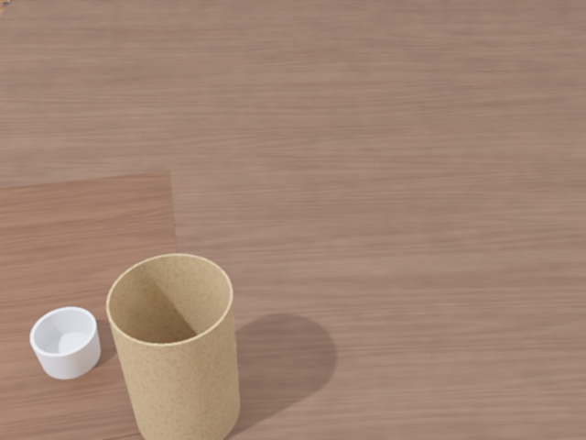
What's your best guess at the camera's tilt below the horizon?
40°
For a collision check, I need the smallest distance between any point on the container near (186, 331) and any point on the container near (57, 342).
2 in
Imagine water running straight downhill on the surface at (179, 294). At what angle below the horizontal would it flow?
90°
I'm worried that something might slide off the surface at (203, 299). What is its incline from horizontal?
90°
